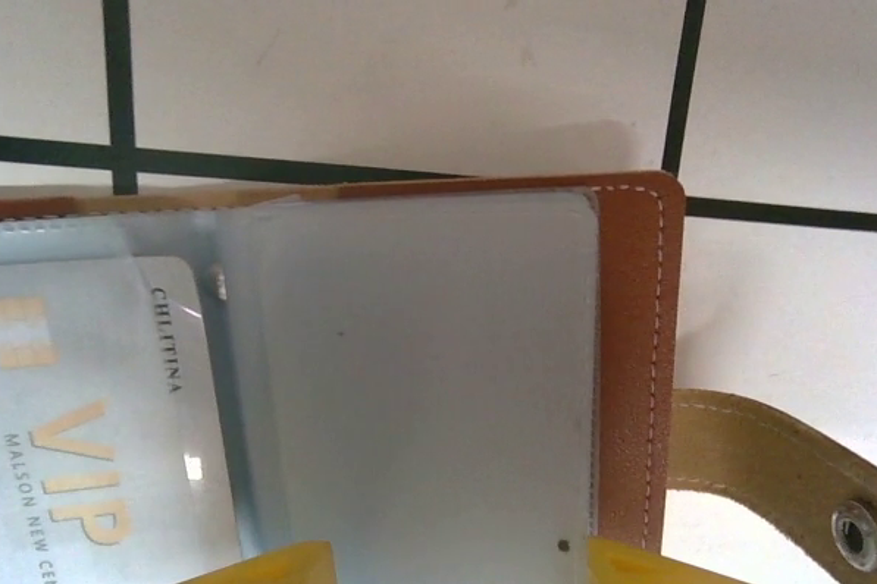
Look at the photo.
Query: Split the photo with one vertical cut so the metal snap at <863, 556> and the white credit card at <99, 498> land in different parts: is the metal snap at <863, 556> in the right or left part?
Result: Right.
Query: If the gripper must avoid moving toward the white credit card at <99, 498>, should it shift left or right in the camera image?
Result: Right.
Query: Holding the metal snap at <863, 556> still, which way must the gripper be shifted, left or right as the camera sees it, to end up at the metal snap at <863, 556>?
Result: Right.
